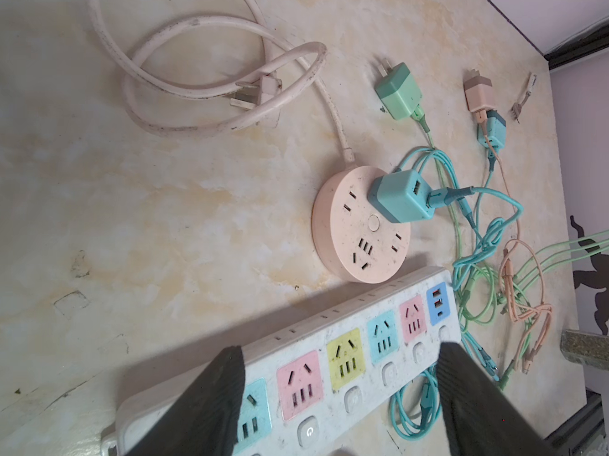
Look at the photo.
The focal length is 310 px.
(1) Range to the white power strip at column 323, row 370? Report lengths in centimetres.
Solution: 22.7 centimetres or so.
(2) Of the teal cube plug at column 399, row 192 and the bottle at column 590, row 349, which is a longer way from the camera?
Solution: My answer is the bottle.
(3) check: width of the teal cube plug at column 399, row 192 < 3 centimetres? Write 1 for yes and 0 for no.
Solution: 0
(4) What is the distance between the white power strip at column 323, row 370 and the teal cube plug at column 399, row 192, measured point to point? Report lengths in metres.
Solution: About 0.140 metres apart.
